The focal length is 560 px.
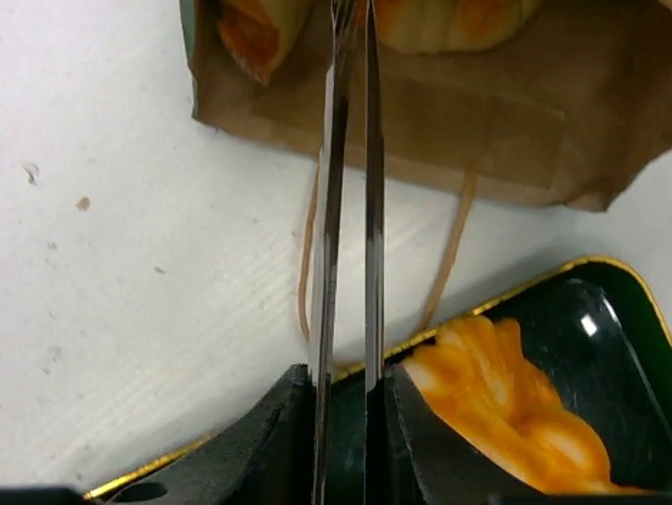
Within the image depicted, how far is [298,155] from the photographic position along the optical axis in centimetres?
28.0

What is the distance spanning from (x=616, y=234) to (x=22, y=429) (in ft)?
0.998

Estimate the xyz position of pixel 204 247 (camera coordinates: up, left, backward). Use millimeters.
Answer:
(2, 62, -274)

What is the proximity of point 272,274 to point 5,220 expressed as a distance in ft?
0.411

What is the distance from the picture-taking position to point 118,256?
272 millimetres

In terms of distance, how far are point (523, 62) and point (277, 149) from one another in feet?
0.441

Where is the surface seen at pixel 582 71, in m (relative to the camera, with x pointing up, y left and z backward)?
(0.094, -0.128, -0.283)

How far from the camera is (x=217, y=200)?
276mm

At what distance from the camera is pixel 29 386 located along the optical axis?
26.3cm

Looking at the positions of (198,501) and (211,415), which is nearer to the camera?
(198,501)

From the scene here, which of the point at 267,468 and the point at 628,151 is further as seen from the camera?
the point at 628,151

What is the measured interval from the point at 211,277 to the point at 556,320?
172mm

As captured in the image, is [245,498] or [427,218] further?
[427,218]

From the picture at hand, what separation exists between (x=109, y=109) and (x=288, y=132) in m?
0.086

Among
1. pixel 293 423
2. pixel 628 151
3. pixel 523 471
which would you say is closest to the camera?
pixel 293 423

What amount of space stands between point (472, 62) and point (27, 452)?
282 mm

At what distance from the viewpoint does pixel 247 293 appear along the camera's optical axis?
0.891 feet

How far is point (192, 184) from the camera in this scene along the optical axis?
27.7 centimetres

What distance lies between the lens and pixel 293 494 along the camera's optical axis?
114 millimetres

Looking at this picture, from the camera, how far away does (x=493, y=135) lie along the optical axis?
0.920 ft

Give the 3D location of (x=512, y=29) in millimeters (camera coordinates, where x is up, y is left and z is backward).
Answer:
(110, -87, -274)

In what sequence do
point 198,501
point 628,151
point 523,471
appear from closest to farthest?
1. point 198,501
2. point 523,471
3. point 628,151

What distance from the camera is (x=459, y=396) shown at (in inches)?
9.47
